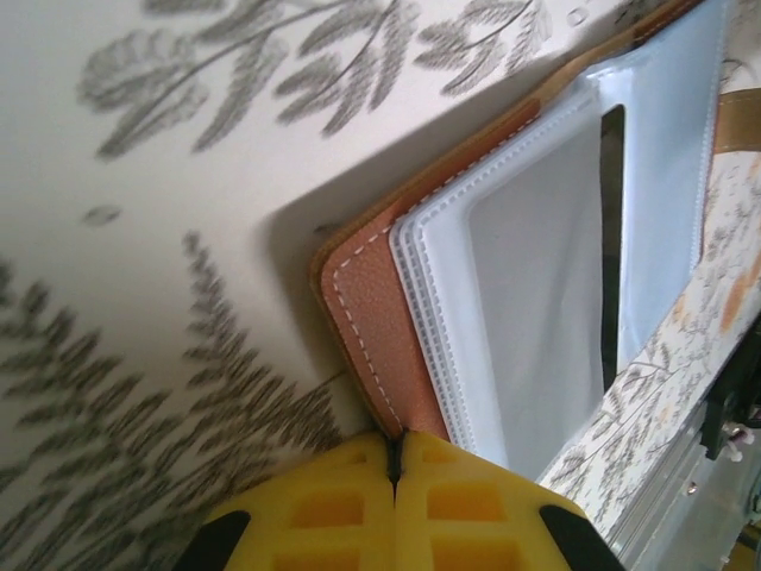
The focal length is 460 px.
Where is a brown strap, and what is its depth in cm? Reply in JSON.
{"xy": [739, 124], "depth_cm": 15.3}
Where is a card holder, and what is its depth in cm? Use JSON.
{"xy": [497, 256], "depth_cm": 8.7}
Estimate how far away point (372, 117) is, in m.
0.07
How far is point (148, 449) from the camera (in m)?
0.06
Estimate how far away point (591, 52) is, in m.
0.10
